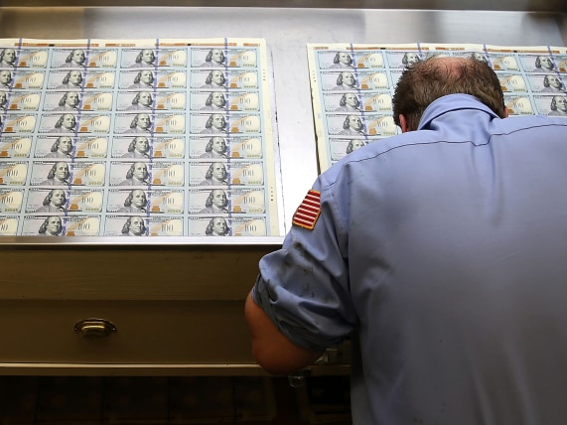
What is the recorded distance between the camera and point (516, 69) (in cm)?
152

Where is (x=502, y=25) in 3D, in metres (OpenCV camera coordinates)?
(0.49, -0.41, 1.64)

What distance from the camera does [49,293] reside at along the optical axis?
4.09ft

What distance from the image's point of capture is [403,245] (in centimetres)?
86

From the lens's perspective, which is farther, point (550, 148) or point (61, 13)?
point (61, 13)

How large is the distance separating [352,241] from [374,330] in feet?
0.38

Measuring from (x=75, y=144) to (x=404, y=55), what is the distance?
69 centimetres

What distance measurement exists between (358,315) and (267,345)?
140 millimetres

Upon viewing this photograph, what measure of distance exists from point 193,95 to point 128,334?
18.5 inches

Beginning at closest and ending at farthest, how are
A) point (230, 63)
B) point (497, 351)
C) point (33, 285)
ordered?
point (497, 351) → point (33, 285) → point (230, 63)

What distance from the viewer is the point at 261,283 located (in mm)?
1004

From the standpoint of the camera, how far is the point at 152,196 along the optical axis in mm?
1283

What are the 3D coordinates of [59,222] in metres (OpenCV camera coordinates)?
(-0.38, 0.02, 1.23)

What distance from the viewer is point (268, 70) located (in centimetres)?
147

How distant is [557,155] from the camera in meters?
0.89

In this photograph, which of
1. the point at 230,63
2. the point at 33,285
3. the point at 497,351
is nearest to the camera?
the point at 497,351

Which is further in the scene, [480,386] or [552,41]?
[552,41]

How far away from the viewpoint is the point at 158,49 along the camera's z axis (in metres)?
1.50

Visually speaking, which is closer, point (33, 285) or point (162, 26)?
point (33, 285)

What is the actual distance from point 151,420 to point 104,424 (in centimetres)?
10

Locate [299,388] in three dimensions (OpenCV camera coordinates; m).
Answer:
(0.04, 0.42, 1.76)

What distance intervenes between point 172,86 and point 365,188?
67 cm

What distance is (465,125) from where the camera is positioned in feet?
3.05
